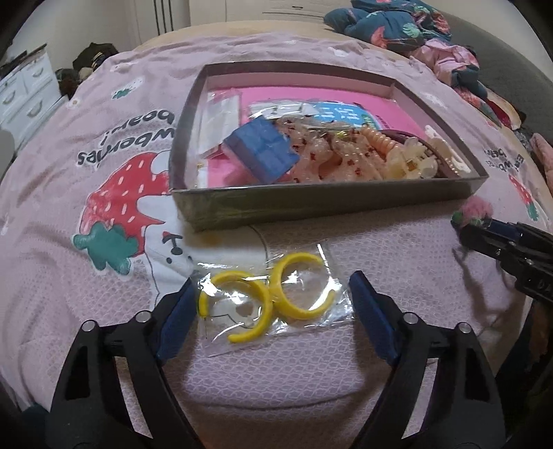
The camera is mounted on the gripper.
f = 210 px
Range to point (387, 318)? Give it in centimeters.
7.1 cm.
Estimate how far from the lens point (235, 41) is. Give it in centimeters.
38.8 cm.
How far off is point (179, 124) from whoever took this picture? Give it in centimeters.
13.0 cm.
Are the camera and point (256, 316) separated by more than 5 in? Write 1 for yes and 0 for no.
0
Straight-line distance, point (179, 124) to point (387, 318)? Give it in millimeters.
167 mm.
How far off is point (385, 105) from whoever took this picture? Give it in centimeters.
25.9 cm.
